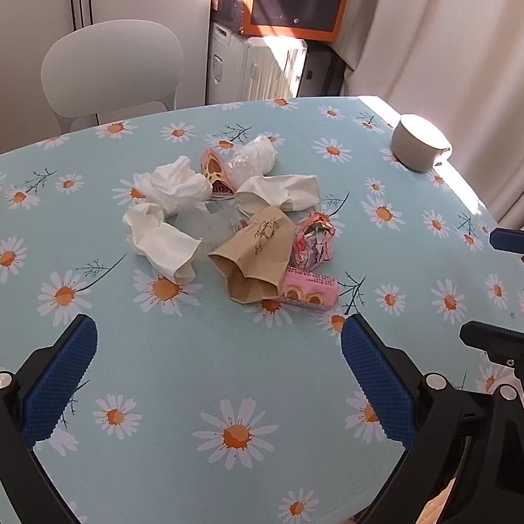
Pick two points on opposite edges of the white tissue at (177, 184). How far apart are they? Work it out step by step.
Physical size ≈ 6.2 cm
Opposite edges: (146, 197), (202, 174)
Size in the image = √((202 - 146)² + (197 - 174)²) = 61 px
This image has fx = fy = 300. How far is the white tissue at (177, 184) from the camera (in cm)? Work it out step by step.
Depth = focal length · physical size / size in the image = 300 · 6.2 / 61 = 30.5 cm
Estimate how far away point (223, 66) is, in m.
1.094
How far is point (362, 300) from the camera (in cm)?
29.7
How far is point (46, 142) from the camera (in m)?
0.422
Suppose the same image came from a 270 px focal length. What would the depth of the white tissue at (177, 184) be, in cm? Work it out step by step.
Depth = focal length · physical size / size in the image = 270 · 6.2 / 61 = 27.4 cm
